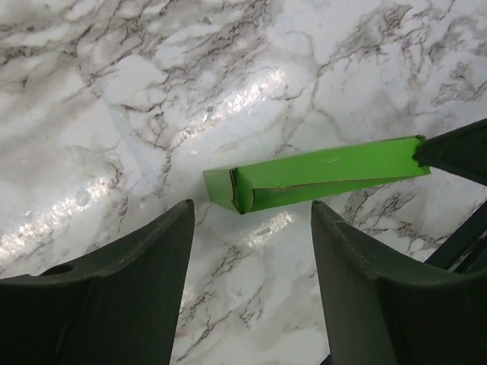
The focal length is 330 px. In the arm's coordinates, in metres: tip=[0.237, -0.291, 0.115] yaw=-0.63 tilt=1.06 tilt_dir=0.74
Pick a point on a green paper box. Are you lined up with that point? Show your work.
Green paper box: pixel (243, 189)
Spot straight below the gripper: (240, 210)
Gap right in the picture ≈ 0.000 m
Gap up in the picture ≈ 0.010 m
Picture right, in the arm's axes = (cos(yaw), sin(yaw)) = (cos(-0.63), sin(-0.63)) = (0.808, -0.589)
Picture up, in the arm's axes = (-sin(yaw), cos(yaw)) = (0.589, 0.808)
Move = gap right * picture right + gap up * picture up = 0.000 * (0.808, -0.589) + 0.010 * (0.589, 0.808) = (0.006, 0.008) m
Target = tip + move = (0.237, -0.291) + (0.006, 0.008) = (0.243, -0.283) m
Length of the move = sqrt(0.006^2 + 0.008^2) = 0.010 m
Lined up (within 0.02 m)? 0.010 < 0.02, so yes
